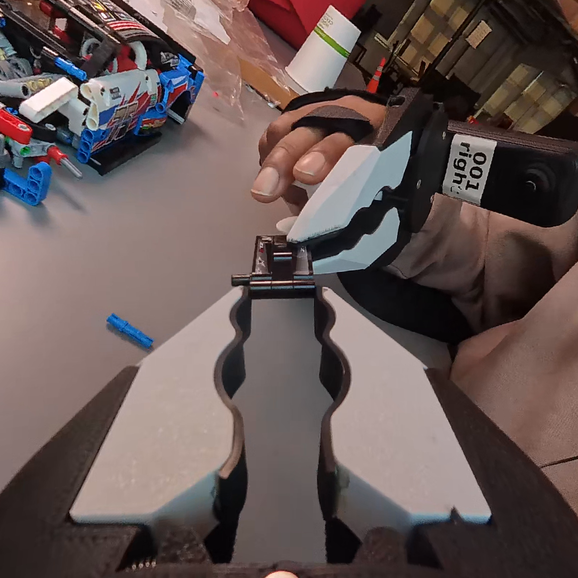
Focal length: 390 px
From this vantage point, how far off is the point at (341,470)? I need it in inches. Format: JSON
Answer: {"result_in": 2.7}
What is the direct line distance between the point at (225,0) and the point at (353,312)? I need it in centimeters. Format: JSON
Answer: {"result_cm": 54.0}
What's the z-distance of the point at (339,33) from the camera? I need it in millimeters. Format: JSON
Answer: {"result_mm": 659}
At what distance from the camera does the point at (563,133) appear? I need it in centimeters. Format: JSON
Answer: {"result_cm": 114.9}
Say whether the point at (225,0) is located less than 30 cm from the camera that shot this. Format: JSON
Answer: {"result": false}
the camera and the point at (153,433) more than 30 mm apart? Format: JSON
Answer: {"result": true}
